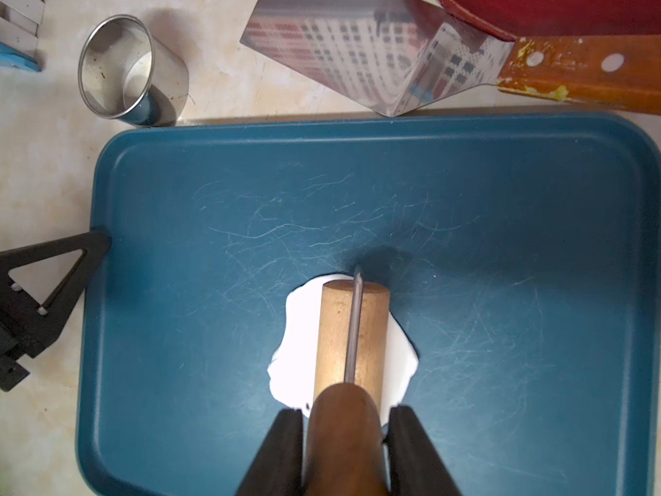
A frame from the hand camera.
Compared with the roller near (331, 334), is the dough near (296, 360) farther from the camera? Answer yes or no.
yes

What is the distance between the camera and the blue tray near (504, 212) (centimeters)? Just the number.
17.9

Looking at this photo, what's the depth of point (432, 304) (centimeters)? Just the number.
18.9

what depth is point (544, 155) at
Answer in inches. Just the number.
6.8

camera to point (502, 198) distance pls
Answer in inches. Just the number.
7.0

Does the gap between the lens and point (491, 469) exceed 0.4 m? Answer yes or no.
no

